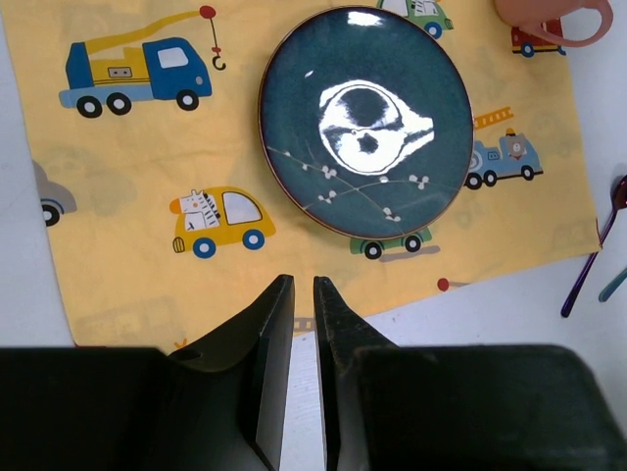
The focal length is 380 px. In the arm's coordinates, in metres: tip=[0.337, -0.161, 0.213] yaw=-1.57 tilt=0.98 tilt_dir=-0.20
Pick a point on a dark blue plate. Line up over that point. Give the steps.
Dark blue plate: at (366, 127)
Where the gripper would land: (247, 273)
Error right in the picture ≈ 0.111 m
Error up in the picture ≈ 0.137 m
Picture right, in the arm's axes = (cos(yaw), sin(yaw)) = (cos(-1.57), sin(-1.57)) = (0.001, -1.000)
Picture up, in the arm's axes = (-sin(yaw), cos(yaw)) = (1.000, 0.001)
Move = error right * picture right + error up * picture up = 0.111 * (0.001, -1.000) + 0.137 * (1.000, 0.001) = (0.137, -0.111) m
Target = tip + move = (0.337, -0.161) + (0.137, -0.111) = (0.474, -0.272) m
Length of the move = sqrt(0.137^2 + (-0.111)^2) = 0.176 m
Already lined up (within 0.02 m)? 0.176 >= 0.02, so no
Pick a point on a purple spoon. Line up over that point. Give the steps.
Purple spoon: at (569, 303)
Where the gripper would land: (247, 273)
Error right in the picture ≈ 0.375 m
Error up in the picture ≈ -0.041 m
Picture right, in the arm's axes = (cos(yaw), sin(yaw)) = (cos(-1.57), sin(-1.57)) = (0.001, -1.000)
Picture up, in the arm's axes = (-sin(yaw), cos(yaw)) = (1.000, 0.001)
Move = error right * picture right + error up * picture up = 0.375 * (0.001, -1.000) + (-0.041) * (1.000, 0.001) = (-0.041, -0.375) m
Target = tip + move = (0.337, -0.161) + (-0.041, -0.375) = (0.296, -0.536) m
Length of the move = sqrt((-0.041)^2 + (-0.375)^2) = 0.377 m
Already lined up (within 0.02 m)? 0.377 >= 0.02, so no
